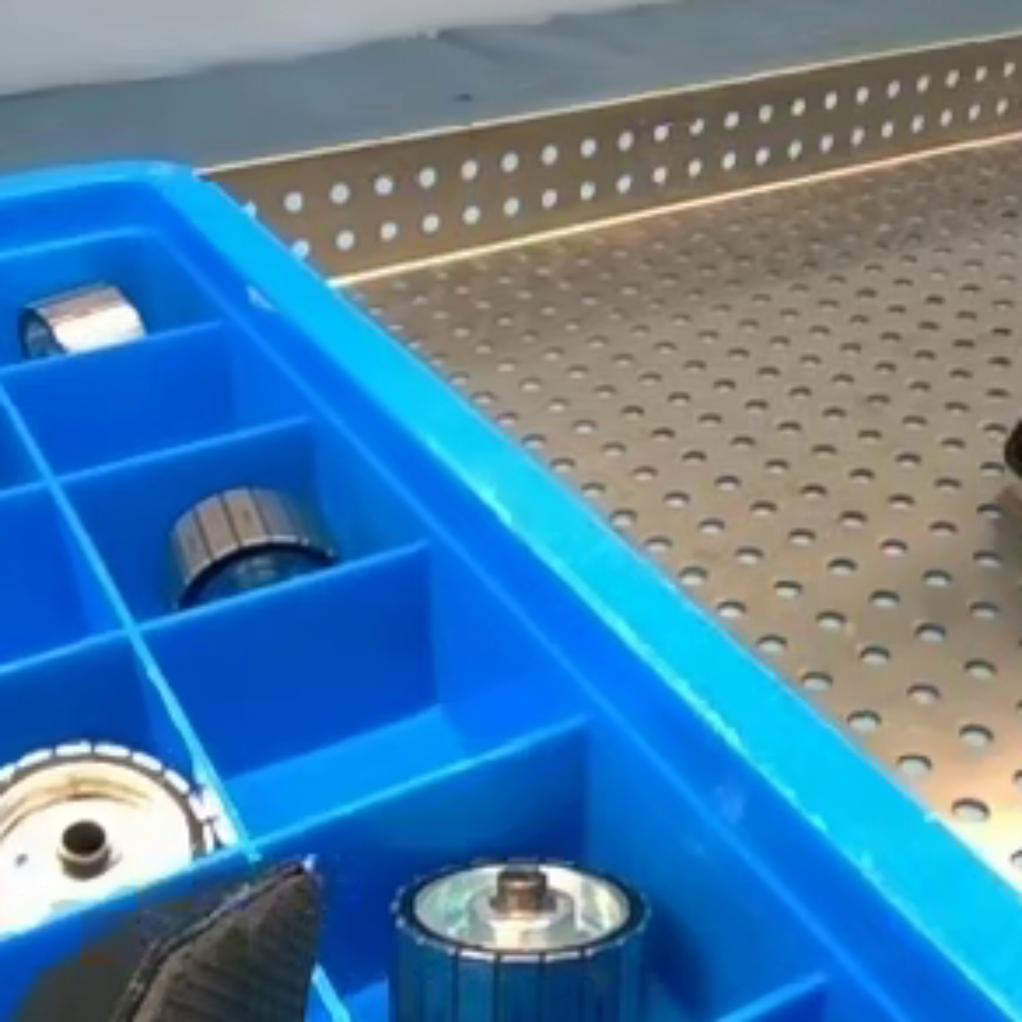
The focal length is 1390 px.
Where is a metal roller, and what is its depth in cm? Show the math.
Pixel: (519, 974)
Endpoints: (393, 983), (642, 983)
Size in the image = 642 − 393 = 249 px
Physical size ≈ 3.2 cm
Distance from the camera = focal length × physical size ÷ size in the image = 1390 × 3.2 ÷ 249 = 17.9 cm
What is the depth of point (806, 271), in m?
0.45
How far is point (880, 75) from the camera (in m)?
0.51
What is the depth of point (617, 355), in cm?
39.5
